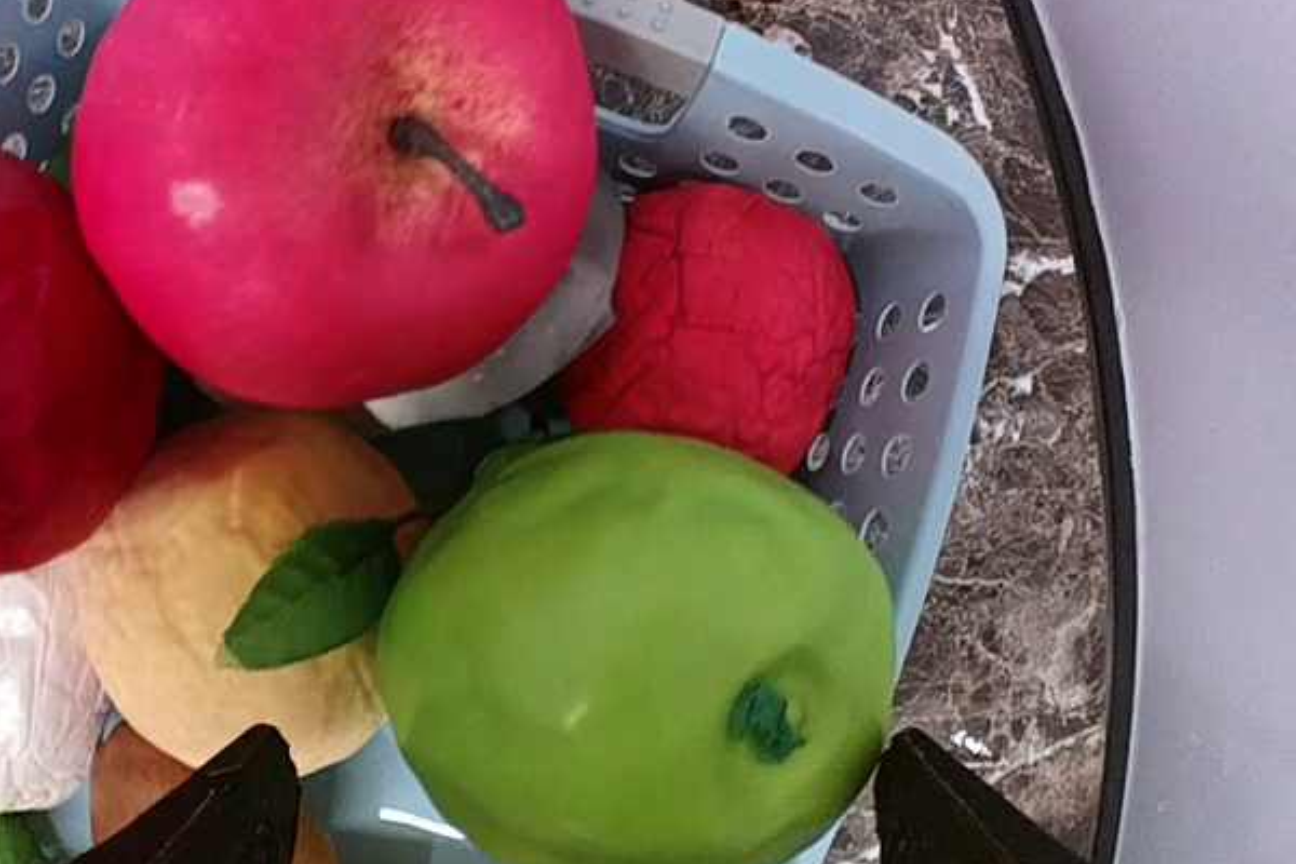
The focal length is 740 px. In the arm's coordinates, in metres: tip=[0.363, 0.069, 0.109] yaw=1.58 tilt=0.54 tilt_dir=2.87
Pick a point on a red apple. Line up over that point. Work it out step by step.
Red apple: pixel (333, 163)
Spot straight below the gripper: (587, 779)
Offset right in the picture ~ -0.031 m
Offset up in the picture ~ 0.077 m
Picture right, in the arm's axes = (cos(yaw), sin(yaw)) = (cos(1.58), sin(1.58)) = (-0.009, 1.000)
Picture up, in the arm's axes = (-sin(yaw), cos(yaw)) = (-1.000, -0.009)
Move = offset right * picture right + offset up * picture up = -0.031 * (-0.009, 1.000) + 0.077 * (-1.000, -0.009) = (-0.077, -0.032) m
Goal = tip + move = (0.363, 0.069) + (-0.077, -0.032) = (0.286, 0.037) m
Length of the move = sqrt((-0.077)**2 + (-0.032)**2) = 0.083 m
Lined up already (within 0.02 m)? 0.083 >= 0.02, so no
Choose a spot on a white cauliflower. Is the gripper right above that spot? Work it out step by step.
White cauliflower: pixel (11, 698)
Spot straight below the gripper: (587, 779)
Offset right in the picture ~ -0.121 m
Offset up in the picture ~ -0.010 m (measured parallel to the ground, though from here the point appears above the landing spot)
Picture right, in the arm's axes = (cos(yaw), sin(yaw)) = (cos(1.58), sin(1.58)) = (-0.009, 1.000)
Picture up, in the arm's axes = (-sin(yaw), cos(yaw)) = (-1.000, -0.009)
Move = offset right * picture right + offset up * picture up = -0.121 * (-0.009, 1.000) + (-0.010) * (-1.000, -0.009) = (0.011, -0.121) m
Goal = tip + move = (0.363, 0.069) + (0.011, -0.121) = (0.374, -0.052) m
Length of the move = sqrt(0.011**2 + (-0.121)**2) = 0.121 m
Lined up (within 0.02 m)? 0.121 >= 0.02, so no
